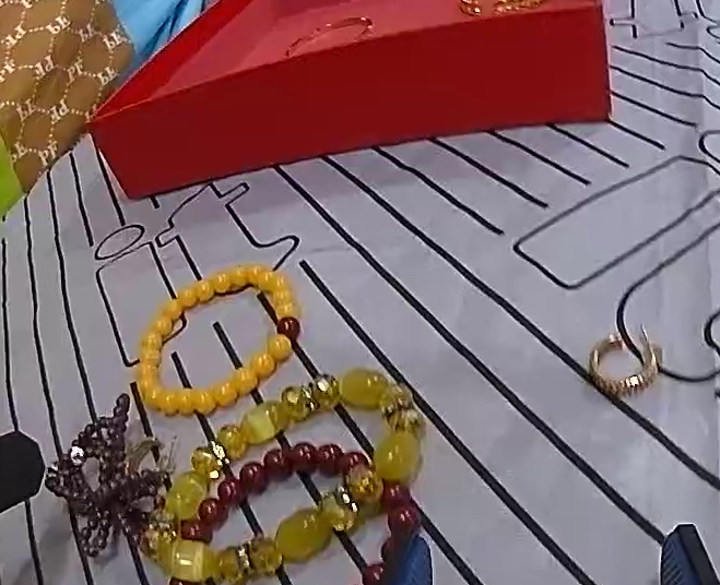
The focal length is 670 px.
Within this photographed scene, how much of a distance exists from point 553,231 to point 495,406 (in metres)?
0.069

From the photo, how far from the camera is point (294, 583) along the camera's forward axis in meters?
0.153

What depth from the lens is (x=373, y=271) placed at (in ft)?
0.740

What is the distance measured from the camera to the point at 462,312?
0.646 feet

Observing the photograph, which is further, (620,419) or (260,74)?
(260,74)

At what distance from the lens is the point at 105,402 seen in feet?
0.753

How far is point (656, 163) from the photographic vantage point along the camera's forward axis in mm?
221

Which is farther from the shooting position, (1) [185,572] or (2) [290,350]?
(2) [290,350]

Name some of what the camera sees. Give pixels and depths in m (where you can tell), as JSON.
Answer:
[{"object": "dark red bead bracelet", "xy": [281, 566]}, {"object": "yellow bead bracelet", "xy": [213, 348]}, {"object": "yellow-green bead bracelet", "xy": [302, 478]}, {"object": "small gold ring", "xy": [624, 366]}, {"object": "red tray", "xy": [367, 85], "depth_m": 0.264}, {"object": "purple bead bracelet", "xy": [104, 478]}]

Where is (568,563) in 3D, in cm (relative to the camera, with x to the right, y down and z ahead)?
(4.3, 5.8, 13.2)

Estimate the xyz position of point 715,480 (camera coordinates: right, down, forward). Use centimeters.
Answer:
(7.8, 4.2, 13.1)

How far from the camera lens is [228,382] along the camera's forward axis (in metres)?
0.205

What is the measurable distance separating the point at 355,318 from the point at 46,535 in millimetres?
125

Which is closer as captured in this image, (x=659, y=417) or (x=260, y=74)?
(x=659, y=417)

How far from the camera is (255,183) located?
11.82 inches

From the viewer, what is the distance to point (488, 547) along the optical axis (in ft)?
0.467

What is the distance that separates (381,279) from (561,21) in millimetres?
114

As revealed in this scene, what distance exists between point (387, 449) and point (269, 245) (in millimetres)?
120
